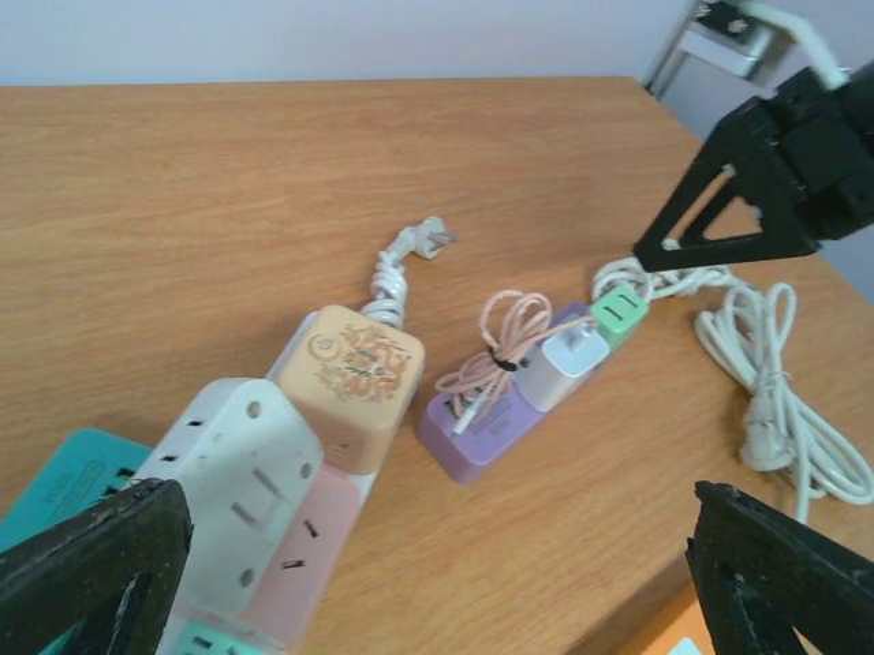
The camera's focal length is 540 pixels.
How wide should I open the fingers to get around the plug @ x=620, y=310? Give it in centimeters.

3.0 centimeters

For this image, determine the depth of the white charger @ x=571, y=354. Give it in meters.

0.302 meters

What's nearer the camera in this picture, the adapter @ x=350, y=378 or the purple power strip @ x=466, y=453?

the adapter

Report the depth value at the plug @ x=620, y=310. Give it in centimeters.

32.9 centimeters

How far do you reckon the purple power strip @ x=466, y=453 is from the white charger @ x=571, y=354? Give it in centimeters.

8.2 centimeters

